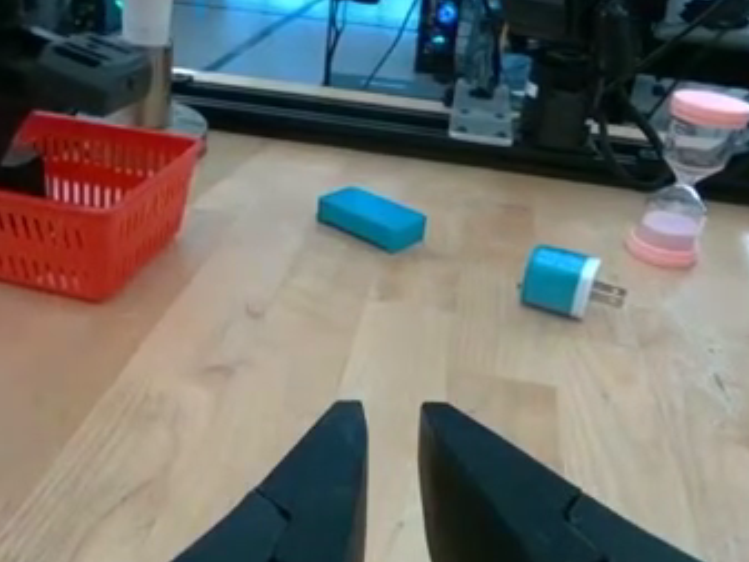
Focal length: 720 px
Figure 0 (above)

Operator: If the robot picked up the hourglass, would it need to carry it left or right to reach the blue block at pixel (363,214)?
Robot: Left
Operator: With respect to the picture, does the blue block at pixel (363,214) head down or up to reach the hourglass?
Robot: Up
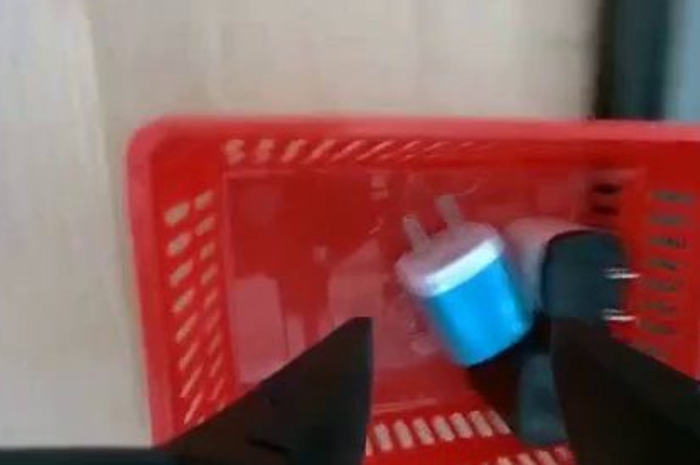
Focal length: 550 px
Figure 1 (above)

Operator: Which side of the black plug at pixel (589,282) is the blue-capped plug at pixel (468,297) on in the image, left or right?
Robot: Left
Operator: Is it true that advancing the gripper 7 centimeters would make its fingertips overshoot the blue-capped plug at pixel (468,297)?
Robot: Yes
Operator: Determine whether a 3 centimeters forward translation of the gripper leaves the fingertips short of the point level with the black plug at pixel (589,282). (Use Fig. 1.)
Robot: Yes
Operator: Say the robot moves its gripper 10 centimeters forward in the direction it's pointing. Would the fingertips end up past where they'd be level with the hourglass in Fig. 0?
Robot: No
